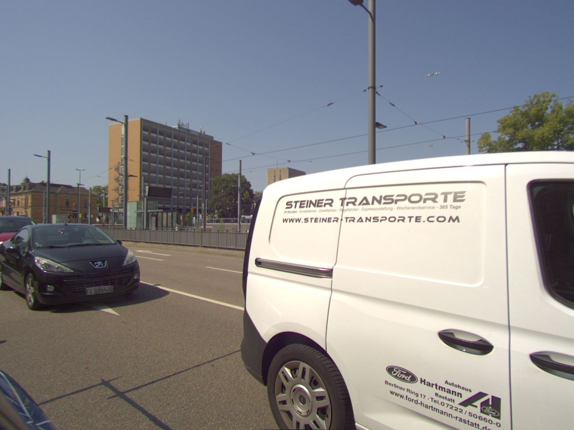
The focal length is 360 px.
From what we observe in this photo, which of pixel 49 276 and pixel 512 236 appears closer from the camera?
pixel 512 236

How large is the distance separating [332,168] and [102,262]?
5.38 m

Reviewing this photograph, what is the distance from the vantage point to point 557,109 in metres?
1.44

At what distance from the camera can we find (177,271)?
10.7m

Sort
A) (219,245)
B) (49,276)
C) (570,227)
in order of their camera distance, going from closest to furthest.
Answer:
(570,227) < (49,276) < (219,245)

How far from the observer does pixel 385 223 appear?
6.15 feet

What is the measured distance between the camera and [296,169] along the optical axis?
2512 mm

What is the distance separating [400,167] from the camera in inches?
78.1

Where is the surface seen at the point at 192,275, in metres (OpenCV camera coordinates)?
(-2.61, 1.63, 9.98)

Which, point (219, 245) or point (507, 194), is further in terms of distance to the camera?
point (219, 245)

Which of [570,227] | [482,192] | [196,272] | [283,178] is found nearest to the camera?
[570,227]

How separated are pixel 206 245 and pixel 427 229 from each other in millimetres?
17266

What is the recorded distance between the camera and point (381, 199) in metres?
2.02

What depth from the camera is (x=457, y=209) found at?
5.38 feet

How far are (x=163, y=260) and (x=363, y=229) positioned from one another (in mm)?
13545

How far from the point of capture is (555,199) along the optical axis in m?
1.46

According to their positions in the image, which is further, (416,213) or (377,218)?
(377,218)

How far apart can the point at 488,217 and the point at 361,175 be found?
30.6 inches

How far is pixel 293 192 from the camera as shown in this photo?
100 inches

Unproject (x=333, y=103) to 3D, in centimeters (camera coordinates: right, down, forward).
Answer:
(29, -69, 226)

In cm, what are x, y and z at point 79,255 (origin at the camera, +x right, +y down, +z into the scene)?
(-347, 66, 611)

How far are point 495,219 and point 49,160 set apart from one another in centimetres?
4703

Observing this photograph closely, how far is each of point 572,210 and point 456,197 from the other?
46 cm
